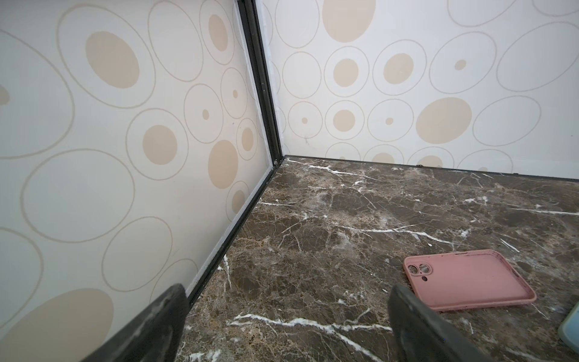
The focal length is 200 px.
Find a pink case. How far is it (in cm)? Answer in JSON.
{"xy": [469, 279], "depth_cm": 30.3}
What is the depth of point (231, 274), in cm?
36.9
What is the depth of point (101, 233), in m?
0.261
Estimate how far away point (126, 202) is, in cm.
28.6
